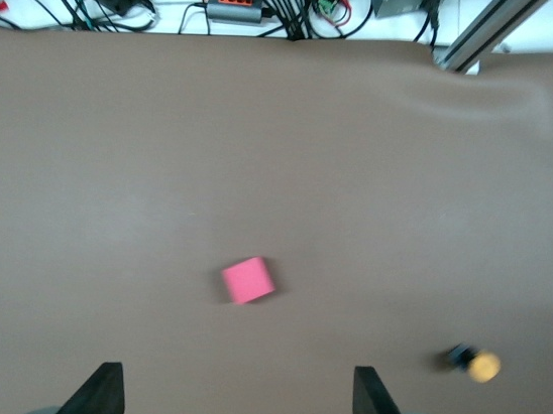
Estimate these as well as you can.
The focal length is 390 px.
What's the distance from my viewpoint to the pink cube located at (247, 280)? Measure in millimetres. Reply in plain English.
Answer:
In camera coordinates, the pink cube located at (247, 280) has a depth of 609 millimetres.
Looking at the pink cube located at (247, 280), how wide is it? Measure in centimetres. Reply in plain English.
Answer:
The pink cube located at (247, 280) is roughly 6.6 centimetres across.
